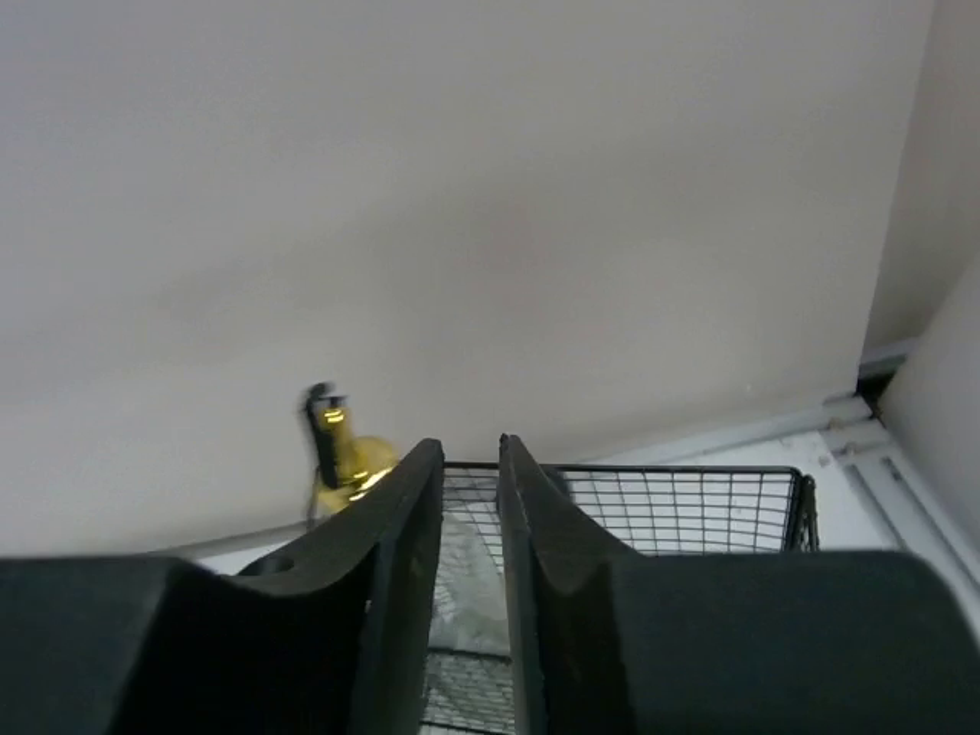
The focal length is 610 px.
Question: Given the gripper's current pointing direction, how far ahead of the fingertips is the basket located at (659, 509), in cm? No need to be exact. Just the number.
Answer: 17

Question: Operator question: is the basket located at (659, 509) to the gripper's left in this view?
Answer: no

